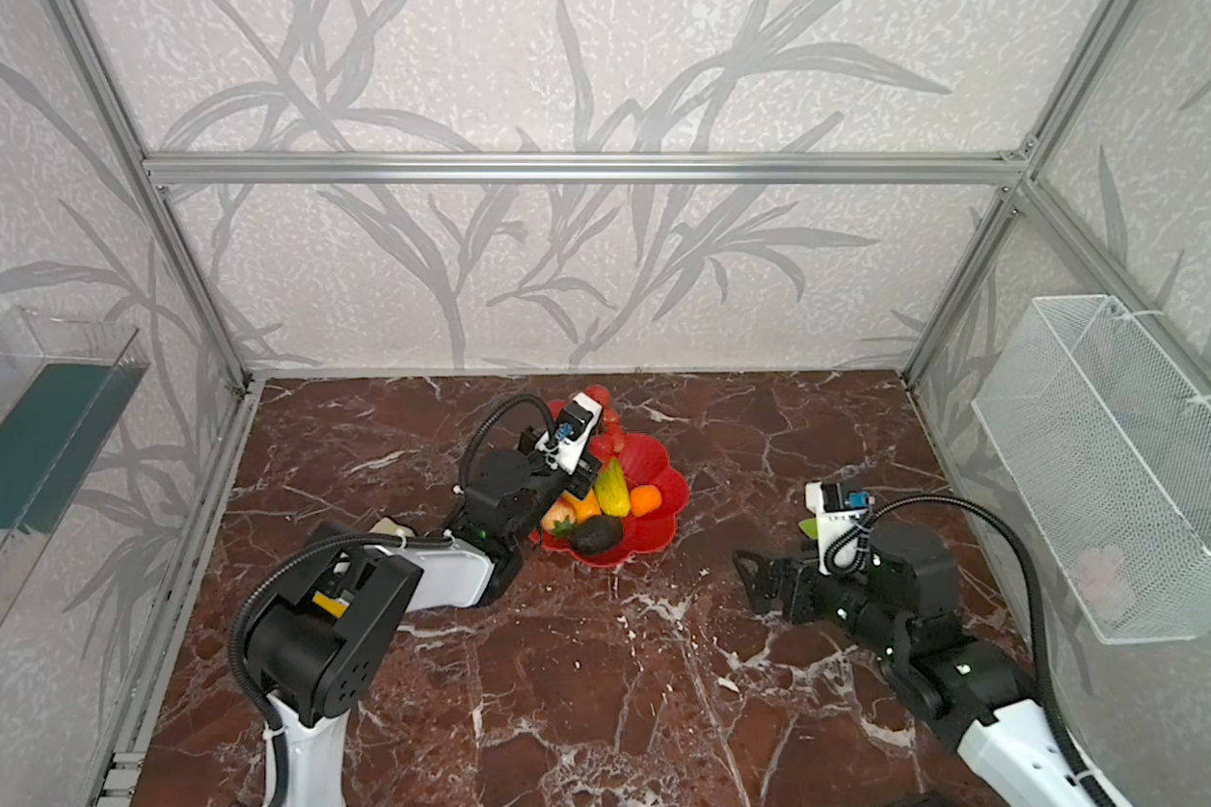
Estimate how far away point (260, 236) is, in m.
1.060
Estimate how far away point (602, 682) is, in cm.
90.0
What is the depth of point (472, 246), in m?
1.088
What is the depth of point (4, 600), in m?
0.602
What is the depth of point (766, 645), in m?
0.929
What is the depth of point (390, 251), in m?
1.091
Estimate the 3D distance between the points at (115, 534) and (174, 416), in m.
0.219
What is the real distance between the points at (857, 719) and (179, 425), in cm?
104.5
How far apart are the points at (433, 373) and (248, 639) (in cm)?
77.2
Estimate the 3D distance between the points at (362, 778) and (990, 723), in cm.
64.7
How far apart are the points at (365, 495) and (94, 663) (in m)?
0.401
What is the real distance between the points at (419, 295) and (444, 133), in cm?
28.2
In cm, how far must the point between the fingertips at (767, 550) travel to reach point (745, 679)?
20.2
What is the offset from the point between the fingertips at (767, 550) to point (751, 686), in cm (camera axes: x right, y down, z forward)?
0.8, 18.8, 9.2
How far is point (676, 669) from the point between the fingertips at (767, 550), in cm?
21.7
